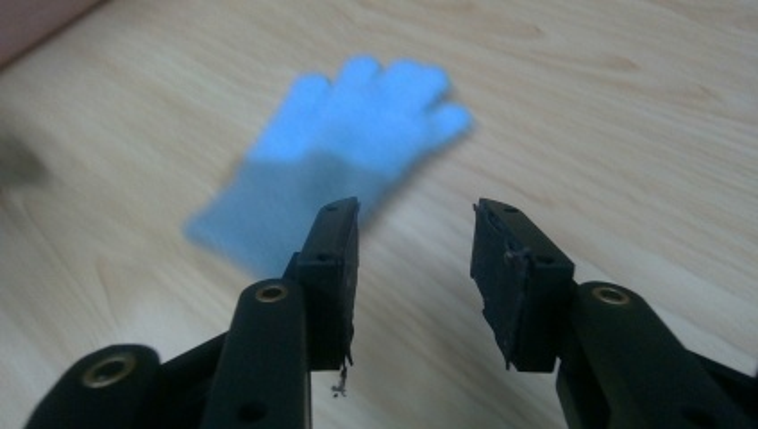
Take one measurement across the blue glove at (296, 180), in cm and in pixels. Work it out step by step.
Actual size ≈ 12.8 cm
Edge pixels: (218, 251), (424, 66)
Size in the image = √((424 - 218)² + (251 - 66)²) = 277 px
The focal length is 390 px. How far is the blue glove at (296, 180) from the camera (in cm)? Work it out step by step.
Distance from the camera = focal length × actual size / size in the image = 390 × 12.8 / 277 = 18.0 cm
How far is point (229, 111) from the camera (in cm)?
20.0
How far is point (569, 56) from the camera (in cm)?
20.0
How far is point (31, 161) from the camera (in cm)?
19.5
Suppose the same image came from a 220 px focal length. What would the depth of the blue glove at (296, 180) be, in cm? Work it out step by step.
Distance from the camera = focal length × actual size / size in the image = 220 × 12.8 / 277 = 10.2 cm
